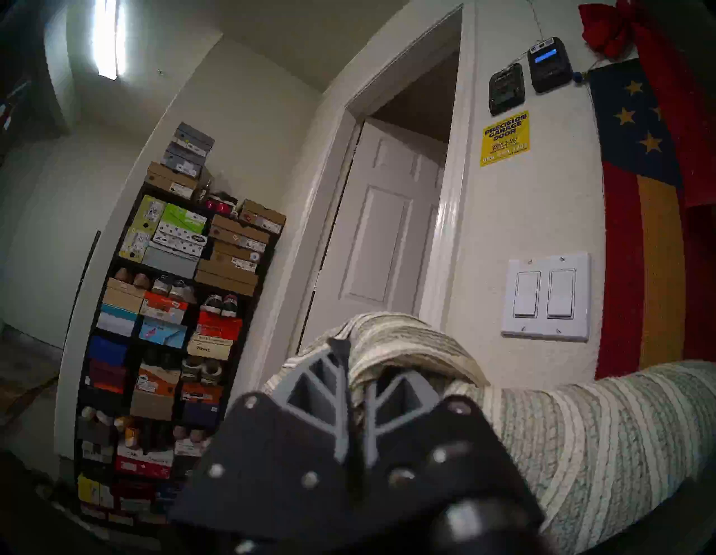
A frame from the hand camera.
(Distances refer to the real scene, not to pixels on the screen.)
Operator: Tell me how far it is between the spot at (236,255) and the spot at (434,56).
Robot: 130 cm
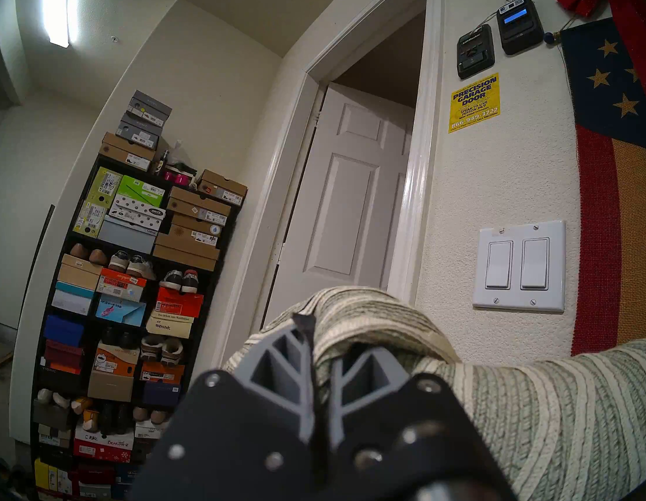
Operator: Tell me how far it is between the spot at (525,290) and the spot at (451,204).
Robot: 19 cm
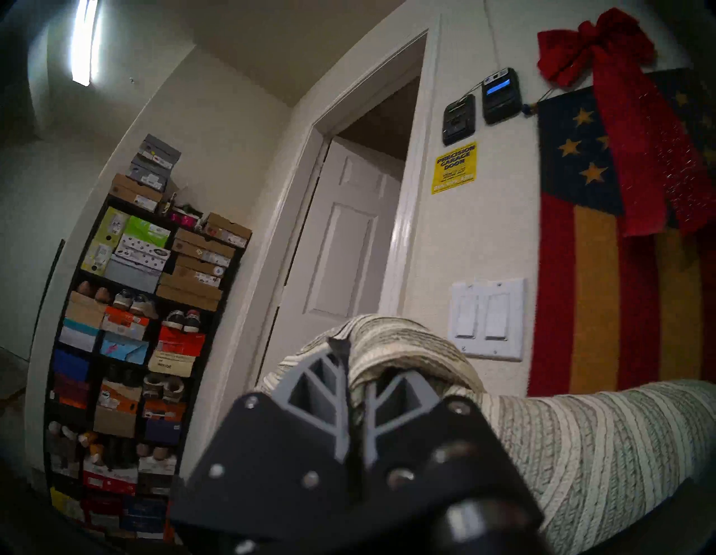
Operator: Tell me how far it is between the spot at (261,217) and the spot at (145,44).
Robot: 191 cm
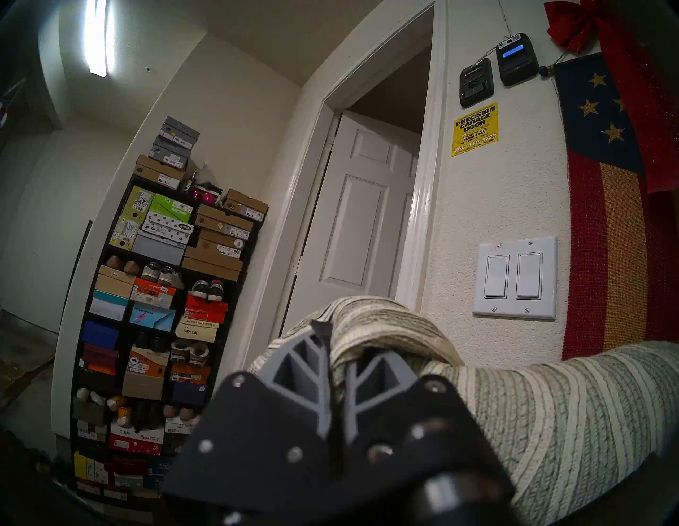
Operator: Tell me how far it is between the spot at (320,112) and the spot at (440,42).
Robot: 87 cm
